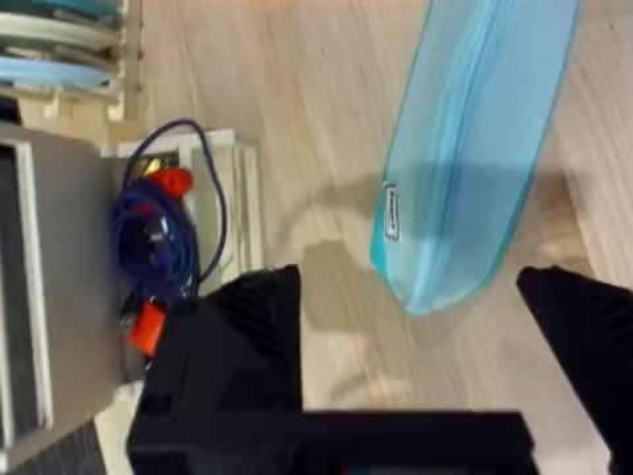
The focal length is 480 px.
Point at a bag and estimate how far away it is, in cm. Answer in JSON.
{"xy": [495, 41], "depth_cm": 21.8}
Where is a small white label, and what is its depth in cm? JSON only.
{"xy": [392, 199], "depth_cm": 27.7}
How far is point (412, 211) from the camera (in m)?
0.24
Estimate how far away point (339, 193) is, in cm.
33.9
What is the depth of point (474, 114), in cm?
22.0
